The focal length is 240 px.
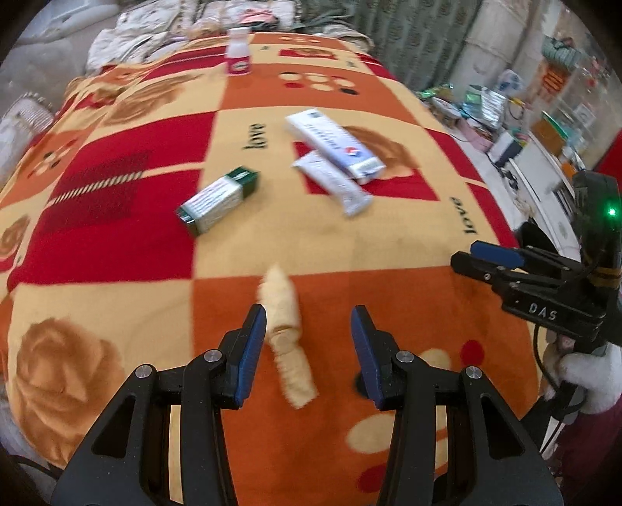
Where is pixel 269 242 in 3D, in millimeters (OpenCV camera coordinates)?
(-30, -9, 189)

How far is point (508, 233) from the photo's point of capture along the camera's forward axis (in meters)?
0.252

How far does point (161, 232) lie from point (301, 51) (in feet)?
2.104

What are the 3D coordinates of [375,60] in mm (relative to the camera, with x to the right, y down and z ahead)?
(215, -615, 556)

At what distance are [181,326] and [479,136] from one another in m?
2.119

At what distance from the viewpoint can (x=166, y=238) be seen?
6.94 inches

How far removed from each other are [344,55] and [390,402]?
0.812m

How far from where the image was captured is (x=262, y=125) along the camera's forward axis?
0.882 ft

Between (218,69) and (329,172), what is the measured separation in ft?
1.286

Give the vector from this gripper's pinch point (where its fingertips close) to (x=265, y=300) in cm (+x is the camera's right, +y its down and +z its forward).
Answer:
(-2.7, -0.5, 2.1)

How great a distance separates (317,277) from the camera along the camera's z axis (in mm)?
181

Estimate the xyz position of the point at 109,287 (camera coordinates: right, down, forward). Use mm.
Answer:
(-163, 27, 145)

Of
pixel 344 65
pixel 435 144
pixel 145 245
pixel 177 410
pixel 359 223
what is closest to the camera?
pixel 177 410

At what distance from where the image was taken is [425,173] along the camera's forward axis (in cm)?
27.0

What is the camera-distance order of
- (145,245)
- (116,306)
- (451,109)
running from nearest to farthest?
(116,306) → (145,245) → (451,109)

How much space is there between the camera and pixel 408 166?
27.0 centimetres

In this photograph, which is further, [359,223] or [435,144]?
[435,144]

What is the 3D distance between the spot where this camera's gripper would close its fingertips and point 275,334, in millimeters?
24

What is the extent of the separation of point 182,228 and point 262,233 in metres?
0.070

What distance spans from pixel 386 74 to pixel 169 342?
71.6 centimetres

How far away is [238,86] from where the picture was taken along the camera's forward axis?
325 millimetres

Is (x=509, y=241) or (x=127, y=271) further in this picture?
(x=509, y=241)

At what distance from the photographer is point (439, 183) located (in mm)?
266

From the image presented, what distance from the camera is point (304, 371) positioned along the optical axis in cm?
13.2

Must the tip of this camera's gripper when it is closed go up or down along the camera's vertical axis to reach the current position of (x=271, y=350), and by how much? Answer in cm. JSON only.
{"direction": "down", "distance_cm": 2.9}

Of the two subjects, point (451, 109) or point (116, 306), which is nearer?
point (116, 306)

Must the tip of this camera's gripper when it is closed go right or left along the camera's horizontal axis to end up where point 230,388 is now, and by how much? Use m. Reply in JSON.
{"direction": "left", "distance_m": 0.025}
